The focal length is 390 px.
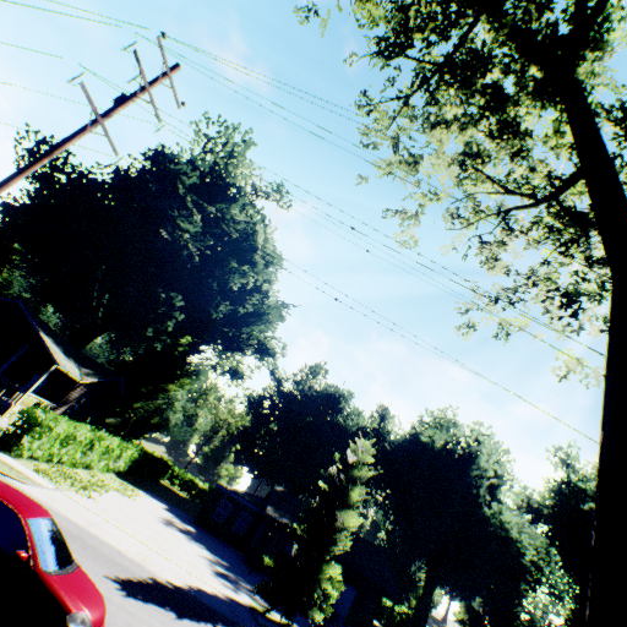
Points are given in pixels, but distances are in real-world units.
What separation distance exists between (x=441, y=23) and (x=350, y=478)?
19672 millimetres

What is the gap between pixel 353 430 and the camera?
53591 millimetres

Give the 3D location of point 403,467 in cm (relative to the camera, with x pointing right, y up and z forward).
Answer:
(985, -1654, 4219)

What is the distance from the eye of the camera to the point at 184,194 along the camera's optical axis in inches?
1415

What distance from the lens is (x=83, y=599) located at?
7307mm

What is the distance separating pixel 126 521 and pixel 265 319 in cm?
3241

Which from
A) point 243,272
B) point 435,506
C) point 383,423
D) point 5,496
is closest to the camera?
point 5,496

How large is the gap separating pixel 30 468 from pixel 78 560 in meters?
9.50

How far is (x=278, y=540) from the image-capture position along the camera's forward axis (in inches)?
1184

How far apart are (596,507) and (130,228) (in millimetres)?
38318

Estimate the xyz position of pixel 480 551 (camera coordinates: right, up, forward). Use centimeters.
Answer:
(1544, -2181, 3550)

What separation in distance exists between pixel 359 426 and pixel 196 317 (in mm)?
25326

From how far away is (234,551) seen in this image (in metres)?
31.9

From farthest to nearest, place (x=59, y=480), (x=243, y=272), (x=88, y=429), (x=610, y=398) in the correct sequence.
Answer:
(x=243, y=272) → (x=88, y=429) → (x=59, y=480) → (x=610, y=398)

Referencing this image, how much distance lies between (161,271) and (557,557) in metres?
48.2

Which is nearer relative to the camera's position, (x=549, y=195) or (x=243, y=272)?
(x=549, y=195)

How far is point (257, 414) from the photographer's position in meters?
59.4

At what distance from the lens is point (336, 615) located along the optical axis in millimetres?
22970

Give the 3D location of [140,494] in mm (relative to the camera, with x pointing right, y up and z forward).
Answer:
(-13201, -13857, 31820)

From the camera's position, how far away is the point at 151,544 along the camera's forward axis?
18948mm

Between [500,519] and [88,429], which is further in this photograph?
[500,519]

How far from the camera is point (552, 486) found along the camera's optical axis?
62974mm

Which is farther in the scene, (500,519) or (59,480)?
(500,519)
